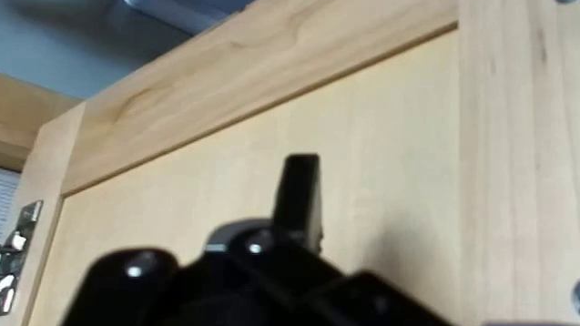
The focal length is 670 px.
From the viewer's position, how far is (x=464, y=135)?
14.8 centimetres

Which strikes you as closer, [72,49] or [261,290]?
[261,290]

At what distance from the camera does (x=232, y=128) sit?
23.8 centimetres

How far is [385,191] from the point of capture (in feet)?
0.550

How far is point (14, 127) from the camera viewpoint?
0.412 metres

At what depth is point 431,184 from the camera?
0.156m

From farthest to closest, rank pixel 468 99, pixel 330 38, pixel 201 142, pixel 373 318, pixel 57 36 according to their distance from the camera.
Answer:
pixel 57 36 → pixel 201 142 → pixel 330 38 → pixel 468 99 → pixel 373 318

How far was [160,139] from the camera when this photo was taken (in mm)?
280

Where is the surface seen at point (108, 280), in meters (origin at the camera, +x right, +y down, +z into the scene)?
(-0.027, 0.018, 0.109)

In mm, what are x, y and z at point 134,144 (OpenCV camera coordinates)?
(-65, -8, 298)

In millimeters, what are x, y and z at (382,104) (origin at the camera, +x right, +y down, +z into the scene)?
(25, -16, 179)

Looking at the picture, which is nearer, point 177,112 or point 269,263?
point 269,263

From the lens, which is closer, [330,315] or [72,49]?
[330,315]

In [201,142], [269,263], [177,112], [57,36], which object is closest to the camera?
[269,263]

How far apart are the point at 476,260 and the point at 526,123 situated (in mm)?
31

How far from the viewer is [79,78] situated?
30.42 inches

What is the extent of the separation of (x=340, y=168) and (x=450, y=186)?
0.040 m

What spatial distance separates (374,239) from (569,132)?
0.188 feet

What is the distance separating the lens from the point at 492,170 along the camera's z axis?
13.9cm

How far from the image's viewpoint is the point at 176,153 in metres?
0.266

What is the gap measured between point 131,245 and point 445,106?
0.494ft

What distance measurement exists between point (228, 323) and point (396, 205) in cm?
6.1

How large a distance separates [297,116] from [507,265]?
0.098 metres
